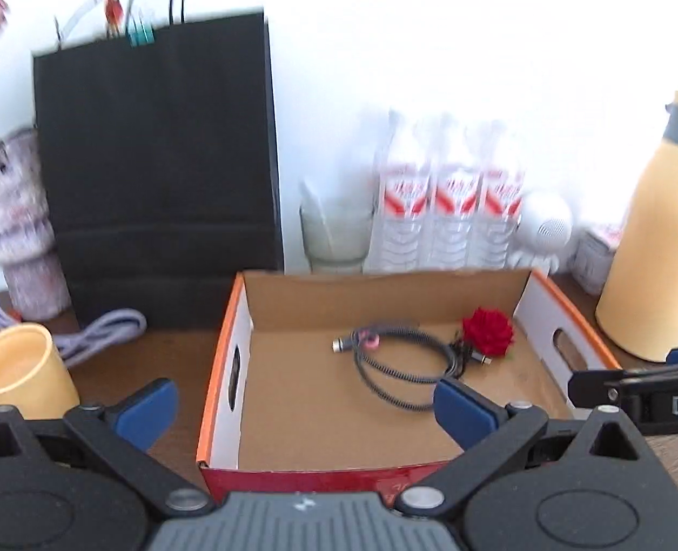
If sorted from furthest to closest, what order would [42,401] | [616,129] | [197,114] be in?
[616,129]
[197,114]
[42,401]

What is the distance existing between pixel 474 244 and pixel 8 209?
0.57 m

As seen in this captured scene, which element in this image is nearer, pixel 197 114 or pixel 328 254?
pixel 197 114

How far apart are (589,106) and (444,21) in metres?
0.24

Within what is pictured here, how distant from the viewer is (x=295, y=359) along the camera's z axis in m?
0.40

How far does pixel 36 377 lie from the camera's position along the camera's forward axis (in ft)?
0.83

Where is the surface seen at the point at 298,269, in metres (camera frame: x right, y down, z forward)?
(-0.054, -0.008, 0.541)

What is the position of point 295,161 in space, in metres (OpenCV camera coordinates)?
(-0.051, -0.139, 0.475)

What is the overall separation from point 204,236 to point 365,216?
19.1cm

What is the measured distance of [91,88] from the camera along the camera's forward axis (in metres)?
0.31

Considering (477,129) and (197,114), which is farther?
(477,129)

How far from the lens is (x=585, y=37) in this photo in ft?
1.33

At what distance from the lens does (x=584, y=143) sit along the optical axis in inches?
19.06

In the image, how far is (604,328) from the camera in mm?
436

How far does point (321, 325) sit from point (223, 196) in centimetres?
17.2

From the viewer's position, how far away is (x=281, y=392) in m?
0.36

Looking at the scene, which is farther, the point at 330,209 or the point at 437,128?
the point at 330,209

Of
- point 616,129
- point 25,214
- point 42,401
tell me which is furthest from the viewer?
point 616,129

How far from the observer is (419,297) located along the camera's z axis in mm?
430

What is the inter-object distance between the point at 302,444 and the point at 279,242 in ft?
0.65

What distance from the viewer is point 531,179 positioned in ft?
1.66

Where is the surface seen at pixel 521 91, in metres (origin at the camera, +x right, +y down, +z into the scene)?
(0.239, -0.236, 0.445)

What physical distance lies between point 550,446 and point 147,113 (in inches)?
15.27
